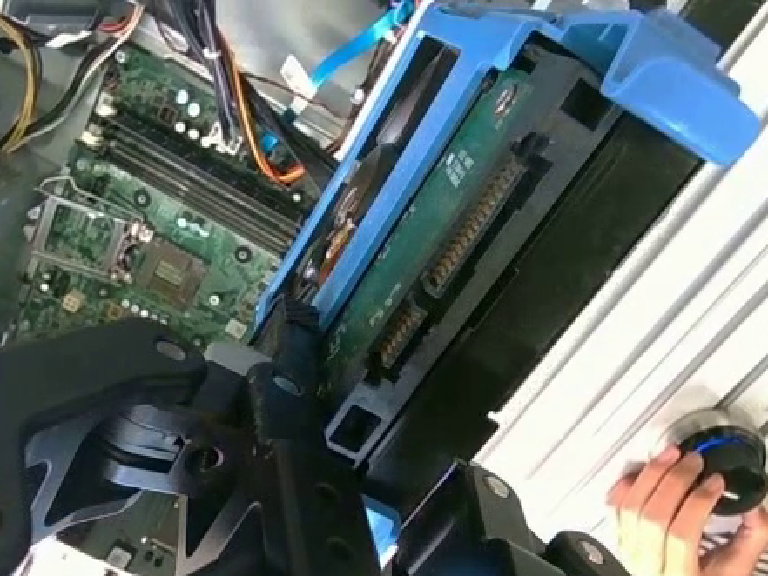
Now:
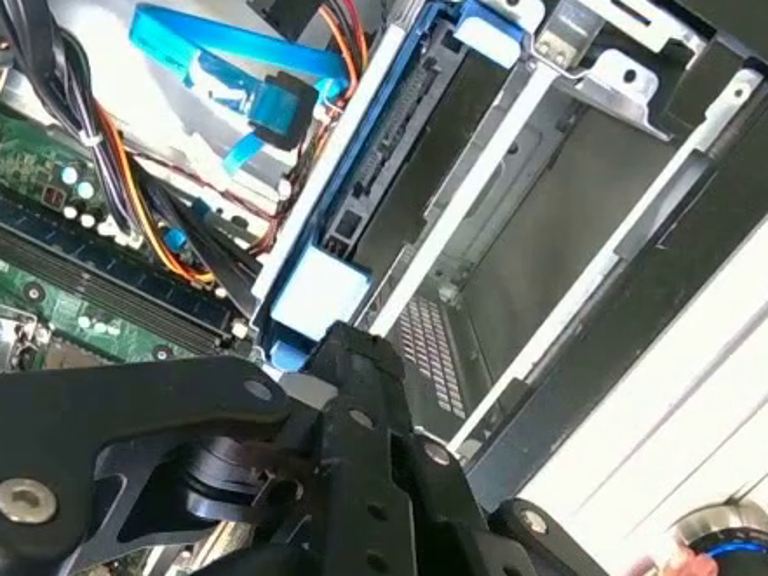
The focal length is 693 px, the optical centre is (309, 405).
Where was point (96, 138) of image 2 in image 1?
[216, 53]
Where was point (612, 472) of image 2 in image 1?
[616, 376]
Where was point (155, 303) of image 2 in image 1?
[242, 206]
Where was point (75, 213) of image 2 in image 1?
[184, 128]
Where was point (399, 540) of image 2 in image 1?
on the gripper
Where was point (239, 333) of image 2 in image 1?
hidden
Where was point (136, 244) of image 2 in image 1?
[233, 151]
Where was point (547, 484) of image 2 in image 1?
[561, 386]
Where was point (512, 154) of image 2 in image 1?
hidden
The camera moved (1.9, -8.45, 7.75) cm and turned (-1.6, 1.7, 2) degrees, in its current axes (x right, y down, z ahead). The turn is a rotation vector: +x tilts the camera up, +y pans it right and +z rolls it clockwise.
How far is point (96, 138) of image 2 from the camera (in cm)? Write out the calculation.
In image 1: (216, 53)
Lens distortion: small
Corrected for the turn = (216, 53) rotated by (1.6, -1.7, -2) degrees = (181, 30)
Parallax in y = 30 − 138 = -108 px
Pixels from centre = 30 − 405 = -375 px
Depth = (focal length × move down − pixels from centre × move ahead) / parallax = (693 × (-8.45) − (-375) × 7.75) / (-108) = (-5855.85 − (-2906.25)) / (-108) = -2949.6 / (-108) = 27.3 cm
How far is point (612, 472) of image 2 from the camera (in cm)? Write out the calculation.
In image 1: (616, 376)
Lens distortion: small
Corrected for the turn = (616, 376) rotated by (1.6, -1.7, -2) degrees = (591, 347)
Parallax in y = 347 − 472 = -125 px
Pixels from centre = 347 − 405 = -58 px
Depth = (focal length × move down − pixels from centre × move ahead) / parallax = (693 × (-8.45) − (-58) × 7.75) / (-125) = (-5855.85 − (-449.5)) / (-125) = -5406.35 / (-125) = 43.3 cm
